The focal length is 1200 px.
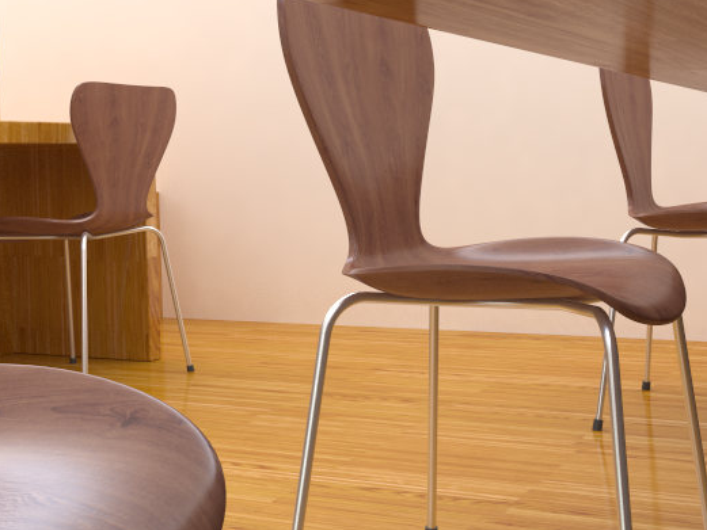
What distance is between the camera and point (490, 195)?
11.3 ft

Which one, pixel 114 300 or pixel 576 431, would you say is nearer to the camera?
pixel 576 431

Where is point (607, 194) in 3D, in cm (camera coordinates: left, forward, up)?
(-69, 330, 19)

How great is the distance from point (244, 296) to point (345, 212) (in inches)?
102

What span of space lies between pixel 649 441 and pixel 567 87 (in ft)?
4.72

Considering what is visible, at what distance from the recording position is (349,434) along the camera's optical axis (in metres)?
2.22

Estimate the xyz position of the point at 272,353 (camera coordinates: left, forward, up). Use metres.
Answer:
(0.22, 3.18, -0.23)

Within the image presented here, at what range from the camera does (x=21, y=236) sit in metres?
2.76

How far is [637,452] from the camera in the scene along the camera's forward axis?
6.73 feet

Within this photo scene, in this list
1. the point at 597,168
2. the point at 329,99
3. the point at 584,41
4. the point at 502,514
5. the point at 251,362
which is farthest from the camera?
the point at 597,168

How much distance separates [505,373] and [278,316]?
44.7 inches

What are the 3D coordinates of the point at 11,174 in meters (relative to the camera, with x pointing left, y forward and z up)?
(0.93, 3.22, 0.25)

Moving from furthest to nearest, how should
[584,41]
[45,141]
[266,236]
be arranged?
1. [266,236]
2. [45,141]
3. [584,41]

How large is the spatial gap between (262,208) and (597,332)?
111 centimetres

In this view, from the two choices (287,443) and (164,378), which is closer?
(287,443)

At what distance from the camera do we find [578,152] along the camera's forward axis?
10.9 feet

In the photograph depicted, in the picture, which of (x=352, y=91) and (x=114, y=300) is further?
(x=114, y=300)

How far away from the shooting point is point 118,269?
10.1ft

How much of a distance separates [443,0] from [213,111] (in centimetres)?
342

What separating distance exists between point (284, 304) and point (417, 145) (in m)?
2.35

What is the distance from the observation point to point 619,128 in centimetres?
225

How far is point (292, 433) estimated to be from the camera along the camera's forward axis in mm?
2238

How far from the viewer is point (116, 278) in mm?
3097
